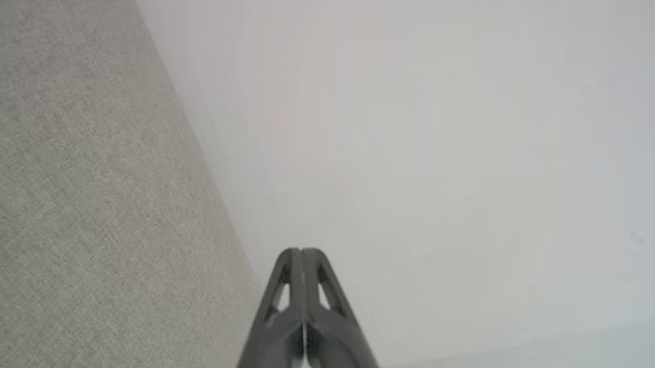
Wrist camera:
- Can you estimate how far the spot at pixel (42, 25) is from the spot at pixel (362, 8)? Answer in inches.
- 14.9 inches
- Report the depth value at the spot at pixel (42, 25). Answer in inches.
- 8.7 inches
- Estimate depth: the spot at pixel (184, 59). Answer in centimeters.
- 55.7 centimeters
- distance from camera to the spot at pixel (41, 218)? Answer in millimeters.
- 184 millimeters
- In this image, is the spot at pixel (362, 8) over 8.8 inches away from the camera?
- yes
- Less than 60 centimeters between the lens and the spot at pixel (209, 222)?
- yes
